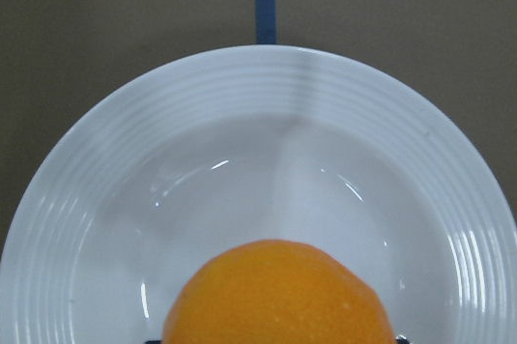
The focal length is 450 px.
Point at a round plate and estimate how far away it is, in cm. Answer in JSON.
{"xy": [233, 146], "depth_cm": 19.8}
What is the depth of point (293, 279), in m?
0.15
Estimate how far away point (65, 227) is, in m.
0.19
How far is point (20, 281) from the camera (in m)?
0.18
